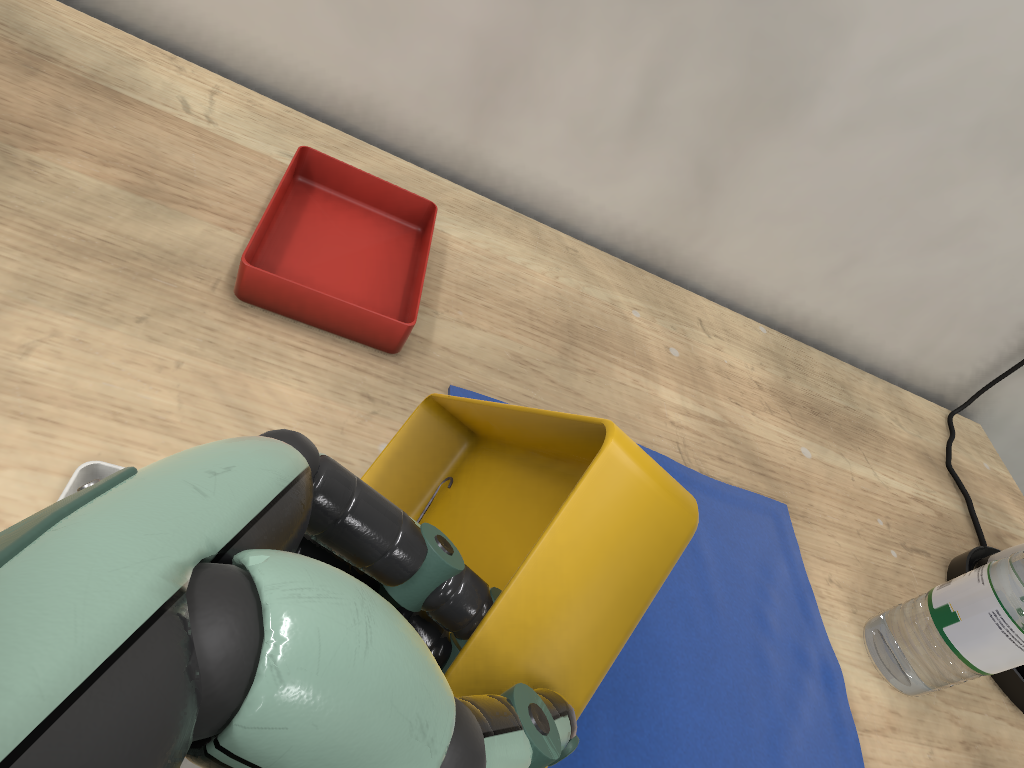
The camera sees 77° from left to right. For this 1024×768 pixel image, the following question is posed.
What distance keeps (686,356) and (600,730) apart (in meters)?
0.393

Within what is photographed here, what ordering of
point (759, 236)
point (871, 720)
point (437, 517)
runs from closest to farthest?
point (437, 517) < point (871, 720) < point (759, 236)

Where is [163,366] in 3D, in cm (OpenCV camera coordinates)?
(-20.6, -1.0, 38.2)

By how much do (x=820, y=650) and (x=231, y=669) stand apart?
515 mm

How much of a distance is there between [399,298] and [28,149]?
26.4cm

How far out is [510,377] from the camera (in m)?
0.517

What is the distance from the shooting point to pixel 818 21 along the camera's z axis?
1.822ft

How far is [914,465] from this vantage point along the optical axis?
0.744m

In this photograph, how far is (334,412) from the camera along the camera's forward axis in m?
0.418

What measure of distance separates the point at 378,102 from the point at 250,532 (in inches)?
24.09

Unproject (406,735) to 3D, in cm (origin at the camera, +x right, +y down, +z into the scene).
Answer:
(-1.3, 4.3, 8.0)

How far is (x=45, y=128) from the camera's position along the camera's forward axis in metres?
0.453

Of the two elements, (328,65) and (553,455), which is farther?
(328,65)

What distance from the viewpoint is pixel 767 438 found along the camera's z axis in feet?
2.086

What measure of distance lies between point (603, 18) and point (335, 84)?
0.251 metres

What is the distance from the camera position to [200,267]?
0.440 m

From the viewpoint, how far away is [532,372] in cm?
53.3

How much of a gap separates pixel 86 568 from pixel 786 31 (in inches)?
25.89

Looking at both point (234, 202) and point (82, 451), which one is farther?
point (234, 202)

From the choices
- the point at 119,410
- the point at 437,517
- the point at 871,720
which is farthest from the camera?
the point at 871,720

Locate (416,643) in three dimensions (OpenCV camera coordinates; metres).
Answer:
(-0.013, 0.035, 0.086)

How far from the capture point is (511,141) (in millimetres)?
641

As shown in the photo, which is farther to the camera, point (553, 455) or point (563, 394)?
point (563, 394)
